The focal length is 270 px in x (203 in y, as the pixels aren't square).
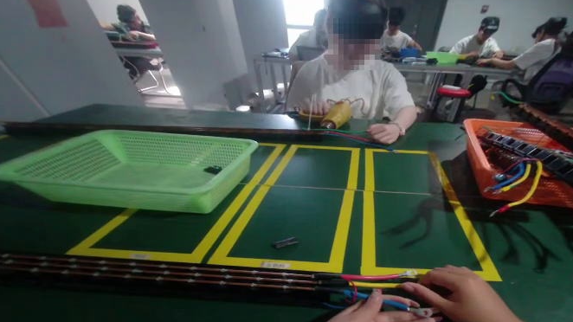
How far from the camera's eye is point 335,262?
14.13 inches

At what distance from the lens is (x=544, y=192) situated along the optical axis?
1.606 feet

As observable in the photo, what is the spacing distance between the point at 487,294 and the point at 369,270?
152 millimetres

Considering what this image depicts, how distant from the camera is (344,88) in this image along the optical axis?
1.137 meters

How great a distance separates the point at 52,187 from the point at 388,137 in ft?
2.393

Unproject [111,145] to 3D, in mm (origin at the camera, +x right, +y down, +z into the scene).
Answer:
(-366, -31, 721)

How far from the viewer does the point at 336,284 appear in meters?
0.277

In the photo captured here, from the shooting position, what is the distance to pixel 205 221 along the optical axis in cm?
49.3

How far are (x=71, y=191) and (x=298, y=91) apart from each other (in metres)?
0.871

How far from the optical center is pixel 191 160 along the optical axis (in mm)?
720

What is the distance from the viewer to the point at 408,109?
3.213 ft

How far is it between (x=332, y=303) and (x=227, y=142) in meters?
0.508

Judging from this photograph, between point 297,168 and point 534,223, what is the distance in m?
0.520

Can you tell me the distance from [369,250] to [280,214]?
187 mm

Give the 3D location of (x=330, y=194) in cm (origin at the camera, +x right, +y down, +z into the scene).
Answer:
(8.9, 8.7, 55.0)

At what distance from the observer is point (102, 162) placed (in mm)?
700

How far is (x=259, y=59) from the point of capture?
290.7 centimetres

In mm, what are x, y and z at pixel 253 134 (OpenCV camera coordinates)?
(-84, -90, 849)
